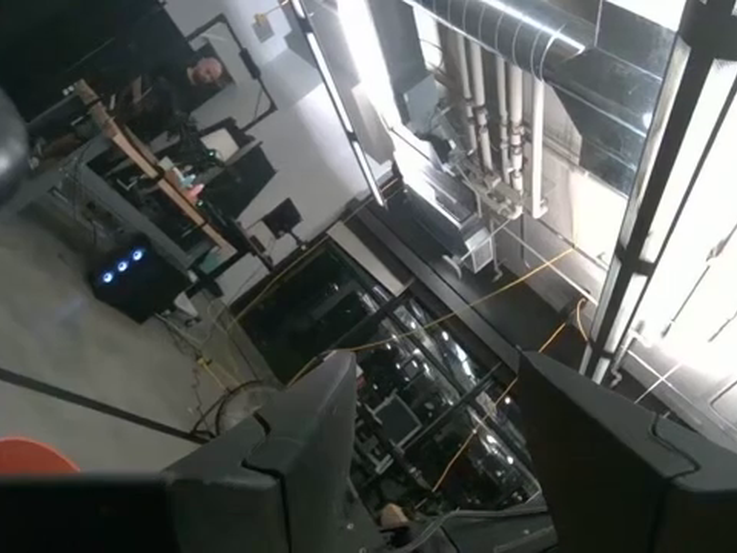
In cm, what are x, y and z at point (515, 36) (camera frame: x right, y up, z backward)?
(71.0, 116.1, -235.9)

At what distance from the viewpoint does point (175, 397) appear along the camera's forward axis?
130.10 inches

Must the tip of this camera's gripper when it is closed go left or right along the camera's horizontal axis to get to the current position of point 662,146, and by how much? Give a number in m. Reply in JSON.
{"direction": "right", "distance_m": 1.023}

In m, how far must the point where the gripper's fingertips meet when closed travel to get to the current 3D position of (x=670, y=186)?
2.006

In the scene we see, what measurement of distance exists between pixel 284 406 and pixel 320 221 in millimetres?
5543

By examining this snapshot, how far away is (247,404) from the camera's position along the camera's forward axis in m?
3.302

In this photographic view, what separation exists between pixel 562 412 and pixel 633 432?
0.016 metres

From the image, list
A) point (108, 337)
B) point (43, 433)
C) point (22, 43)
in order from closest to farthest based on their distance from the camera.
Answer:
point (43, 433), point (108, 337), point (22, 43)

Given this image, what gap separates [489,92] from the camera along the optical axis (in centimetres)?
353.7

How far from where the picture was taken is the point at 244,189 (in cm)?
432.0

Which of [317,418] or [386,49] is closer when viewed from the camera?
[317,418]

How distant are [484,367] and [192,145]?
3372 mm

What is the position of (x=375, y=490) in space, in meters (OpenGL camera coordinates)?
(0.072, -2.062, -4.760)

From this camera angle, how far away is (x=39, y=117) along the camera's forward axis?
338.9cm

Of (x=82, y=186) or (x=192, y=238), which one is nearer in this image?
(x=82, y=186)

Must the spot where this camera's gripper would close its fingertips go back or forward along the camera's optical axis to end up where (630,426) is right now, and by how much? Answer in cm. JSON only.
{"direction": "back", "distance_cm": 3.9}

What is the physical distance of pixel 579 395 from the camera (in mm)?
80

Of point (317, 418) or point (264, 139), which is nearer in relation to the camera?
point (317, 418)

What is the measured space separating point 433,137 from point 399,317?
6.473 feet

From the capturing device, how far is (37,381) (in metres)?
2.195

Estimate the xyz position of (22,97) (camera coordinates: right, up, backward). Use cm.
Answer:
(-252.8, 131.0, -380.2)

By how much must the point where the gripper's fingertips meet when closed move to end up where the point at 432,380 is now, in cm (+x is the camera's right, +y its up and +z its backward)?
(63.6, -103.5, -491.5)

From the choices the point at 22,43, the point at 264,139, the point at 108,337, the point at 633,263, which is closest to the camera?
the point at 633,263

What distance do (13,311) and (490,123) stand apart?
3.191 m

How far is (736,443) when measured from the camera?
3977mm

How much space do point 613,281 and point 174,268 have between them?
2.841 metres

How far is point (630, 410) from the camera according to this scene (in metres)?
0.075
